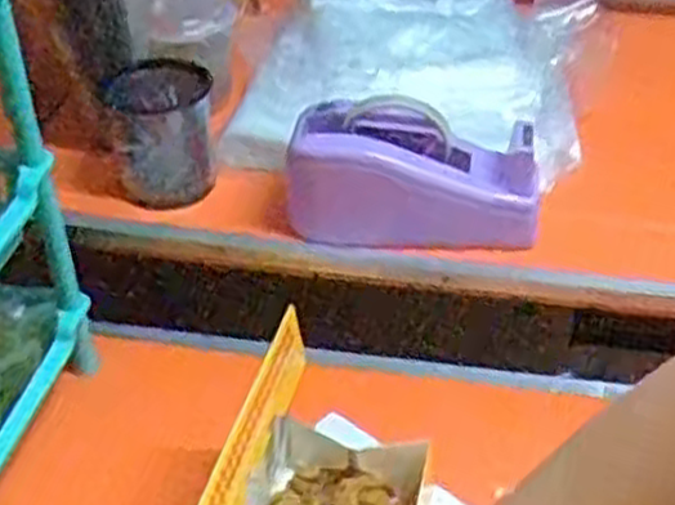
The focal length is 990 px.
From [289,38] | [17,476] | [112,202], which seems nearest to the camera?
[17,476]

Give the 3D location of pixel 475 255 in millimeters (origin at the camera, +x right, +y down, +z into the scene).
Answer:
(109, 3, 775)

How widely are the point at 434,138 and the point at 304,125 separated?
106 mm

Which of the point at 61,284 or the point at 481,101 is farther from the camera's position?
the point at 481,101

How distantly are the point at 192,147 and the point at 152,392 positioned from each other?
0.647 ft

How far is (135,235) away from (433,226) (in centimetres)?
24.3

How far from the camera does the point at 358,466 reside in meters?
0.687

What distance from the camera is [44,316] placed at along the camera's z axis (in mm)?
758

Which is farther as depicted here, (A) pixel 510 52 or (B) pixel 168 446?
(A) pixel 510 52

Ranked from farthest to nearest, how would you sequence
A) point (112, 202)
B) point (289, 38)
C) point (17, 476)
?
point (289, 38) > point (112, 202) > point (17, 476)

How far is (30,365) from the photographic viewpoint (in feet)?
2.423

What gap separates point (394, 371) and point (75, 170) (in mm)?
306

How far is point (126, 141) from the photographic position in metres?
0.816

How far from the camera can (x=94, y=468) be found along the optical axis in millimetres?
756

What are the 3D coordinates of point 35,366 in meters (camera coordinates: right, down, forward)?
(-0.218, 0.082, 0.743)

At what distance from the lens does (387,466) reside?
2.241ft

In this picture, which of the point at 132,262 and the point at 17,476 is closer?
the point at 17,476

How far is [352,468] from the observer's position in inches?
27.04

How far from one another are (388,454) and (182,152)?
0.303m

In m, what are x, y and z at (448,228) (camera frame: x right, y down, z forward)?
(0.089, -0.019, 0.783)

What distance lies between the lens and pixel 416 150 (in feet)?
2.516

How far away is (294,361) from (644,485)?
0.920 feet

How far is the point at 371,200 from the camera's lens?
30.90 inches
